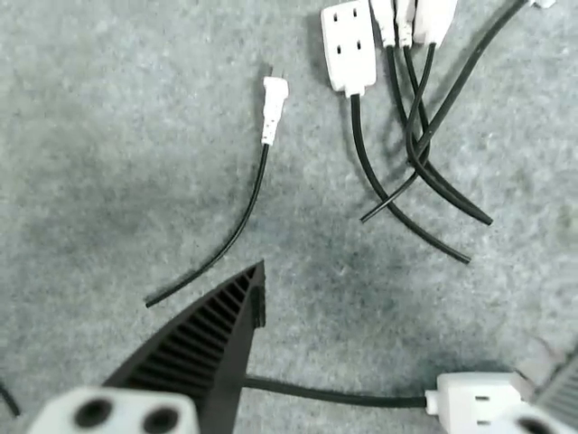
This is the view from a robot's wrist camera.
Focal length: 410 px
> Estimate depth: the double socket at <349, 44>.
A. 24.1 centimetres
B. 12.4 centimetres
A
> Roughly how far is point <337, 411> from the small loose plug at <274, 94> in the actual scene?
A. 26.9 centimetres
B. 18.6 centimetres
B
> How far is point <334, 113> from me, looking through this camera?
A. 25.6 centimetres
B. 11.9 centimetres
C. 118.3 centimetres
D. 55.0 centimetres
A
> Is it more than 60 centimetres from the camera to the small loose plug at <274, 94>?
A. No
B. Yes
A
